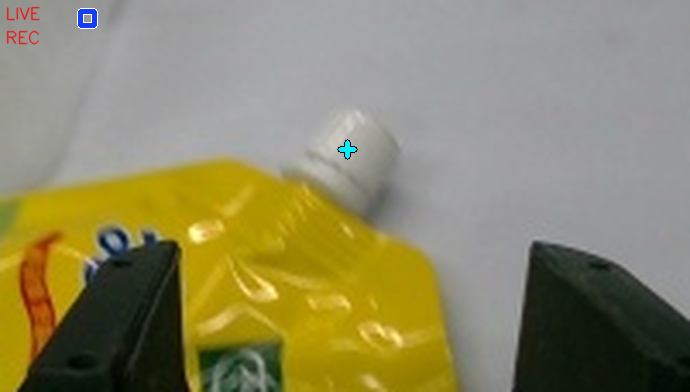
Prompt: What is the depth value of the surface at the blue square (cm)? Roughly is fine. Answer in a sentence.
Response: From the viewpoint of this photo, the surface at the blue square is 27 cm away.

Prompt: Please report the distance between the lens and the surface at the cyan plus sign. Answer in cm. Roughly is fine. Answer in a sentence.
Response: The range from the camera to the surface at the cyan plus sign is 18 cm.

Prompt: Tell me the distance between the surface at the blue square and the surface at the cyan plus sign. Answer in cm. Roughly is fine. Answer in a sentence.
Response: Measured point to point, the surface at the blue square and the surface at the cyan plus sign are 14 cm apart.

